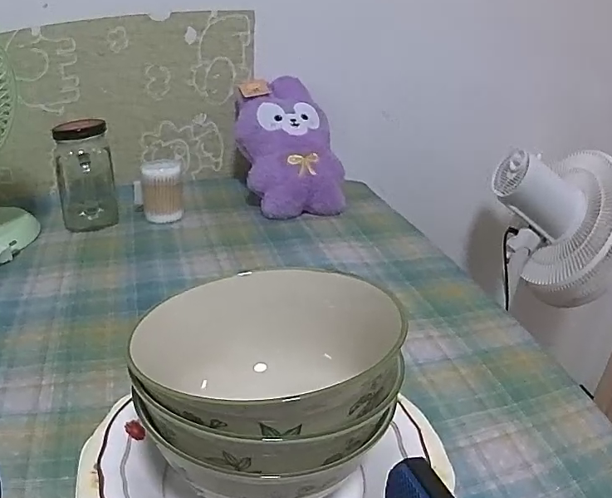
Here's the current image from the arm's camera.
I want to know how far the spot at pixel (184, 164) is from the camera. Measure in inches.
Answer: The camera is 30.5 inches from the spot at pixel (184, 164).
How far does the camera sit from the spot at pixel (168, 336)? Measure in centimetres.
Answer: Roughly 24.1 centimetres from the viewpoint.
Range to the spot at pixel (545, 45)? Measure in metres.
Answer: Looks like 0.879 metres.
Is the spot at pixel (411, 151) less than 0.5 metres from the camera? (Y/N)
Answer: N
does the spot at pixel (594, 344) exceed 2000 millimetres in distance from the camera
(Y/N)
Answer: N
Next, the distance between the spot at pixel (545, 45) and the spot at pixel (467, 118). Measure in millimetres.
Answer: It comes to 246 millimetres.
